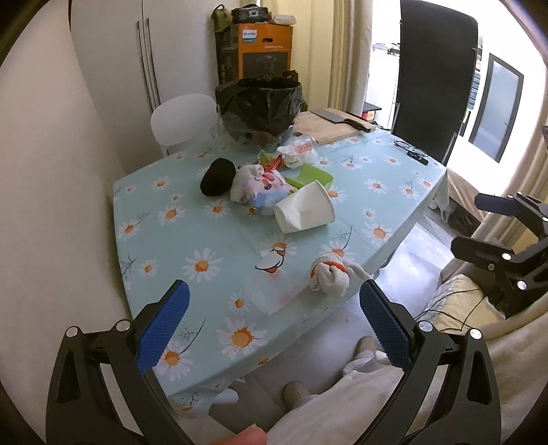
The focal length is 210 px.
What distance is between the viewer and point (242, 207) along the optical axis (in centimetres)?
42.0

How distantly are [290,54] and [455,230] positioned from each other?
6.268ft

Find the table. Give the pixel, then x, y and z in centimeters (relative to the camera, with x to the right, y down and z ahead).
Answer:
(191, 236), at (-15.0, 2.4, 36.9)

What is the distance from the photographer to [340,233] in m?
0.372

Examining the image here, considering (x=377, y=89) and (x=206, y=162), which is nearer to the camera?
(x=206, y=162)

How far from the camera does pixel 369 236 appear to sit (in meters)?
0.368

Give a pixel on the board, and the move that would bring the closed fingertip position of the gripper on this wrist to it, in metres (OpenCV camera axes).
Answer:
[328, 128], offset (0.197, -0.369, 0.547)

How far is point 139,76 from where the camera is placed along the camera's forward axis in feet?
2.960

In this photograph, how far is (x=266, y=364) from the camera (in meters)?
0.797

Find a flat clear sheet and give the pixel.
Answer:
[280,291]

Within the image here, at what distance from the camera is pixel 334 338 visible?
0.871 metres

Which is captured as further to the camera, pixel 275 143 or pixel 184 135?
pixel 184 135

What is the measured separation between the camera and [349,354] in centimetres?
80.7

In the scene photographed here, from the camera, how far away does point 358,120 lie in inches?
29.89

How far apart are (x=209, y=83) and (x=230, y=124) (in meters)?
1.120

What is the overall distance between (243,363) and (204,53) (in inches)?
65.60

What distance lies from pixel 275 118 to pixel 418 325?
0.512 metres

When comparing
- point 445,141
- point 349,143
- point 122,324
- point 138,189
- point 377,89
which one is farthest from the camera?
point 377,89

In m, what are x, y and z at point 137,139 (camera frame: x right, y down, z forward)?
(-0.952, -0.582, 1.170)

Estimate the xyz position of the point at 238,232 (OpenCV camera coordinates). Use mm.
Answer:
(-62, 18, 374)
